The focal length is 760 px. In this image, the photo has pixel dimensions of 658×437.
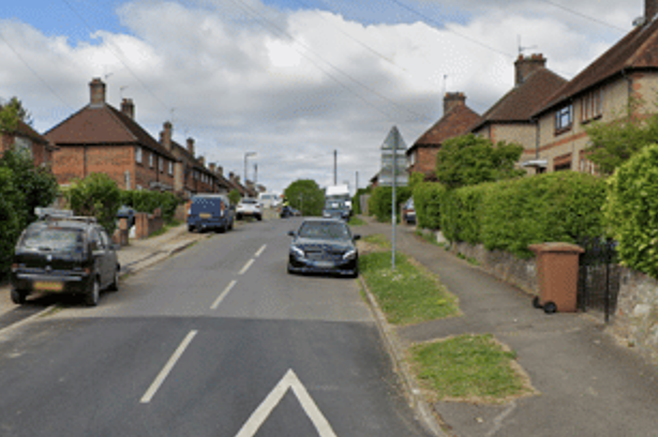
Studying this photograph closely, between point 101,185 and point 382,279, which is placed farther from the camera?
point 101,185

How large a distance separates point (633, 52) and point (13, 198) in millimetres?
24933

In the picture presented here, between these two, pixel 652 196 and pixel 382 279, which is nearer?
pixel 652 196

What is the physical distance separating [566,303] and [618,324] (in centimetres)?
199

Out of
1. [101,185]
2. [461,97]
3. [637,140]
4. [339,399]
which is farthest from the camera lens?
[461,97]

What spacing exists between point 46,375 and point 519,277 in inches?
416

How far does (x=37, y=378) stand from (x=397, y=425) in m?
4.71

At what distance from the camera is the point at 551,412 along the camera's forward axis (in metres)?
8.15

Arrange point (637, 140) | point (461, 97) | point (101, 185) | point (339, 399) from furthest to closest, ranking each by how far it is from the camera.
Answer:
point (461, 97) → point (101, 185) → point (637, 140) → point (339, 399)

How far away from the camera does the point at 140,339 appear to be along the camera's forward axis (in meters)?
11.9

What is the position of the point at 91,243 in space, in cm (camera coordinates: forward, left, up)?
(1598, 515, -56)

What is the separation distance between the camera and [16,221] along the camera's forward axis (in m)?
19.1

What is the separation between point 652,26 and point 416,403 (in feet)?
97.7

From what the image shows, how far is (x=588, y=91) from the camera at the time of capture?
35.2 metres

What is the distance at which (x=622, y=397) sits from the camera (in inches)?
336

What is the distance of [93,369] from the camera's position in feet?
32.3

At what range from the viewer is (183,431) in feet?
24.0

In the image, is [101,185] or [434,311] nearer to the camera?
[434,311]

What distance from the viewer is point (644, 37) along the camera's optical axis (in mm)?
33501

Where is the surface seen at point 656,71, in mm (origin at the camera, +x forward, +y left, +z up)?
(30929, -12456, 5445)

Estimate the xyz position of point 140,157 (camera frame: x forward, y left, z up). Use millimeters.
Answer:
(61214, 15426, 4791)

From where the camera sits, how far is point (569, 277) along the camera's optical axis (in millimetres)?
13206

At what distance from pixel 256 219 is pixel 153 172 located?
421 inches
